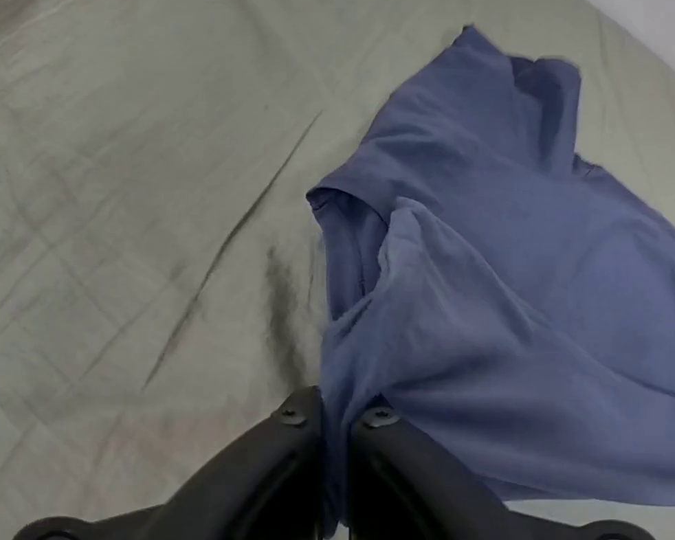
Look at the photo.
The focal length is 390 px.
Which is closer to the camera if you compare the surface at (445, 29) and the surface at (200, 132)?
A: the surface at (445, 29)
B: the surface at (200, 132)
B
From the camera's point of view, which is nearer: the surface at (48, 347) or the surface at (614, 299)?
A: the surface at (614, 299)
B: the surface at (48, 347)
B
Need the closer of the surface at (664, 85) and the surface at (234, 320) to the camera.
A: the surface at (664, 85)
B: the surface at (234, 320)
B
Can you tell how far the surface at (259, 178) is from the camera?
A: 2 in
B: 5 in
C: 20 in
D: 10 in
D
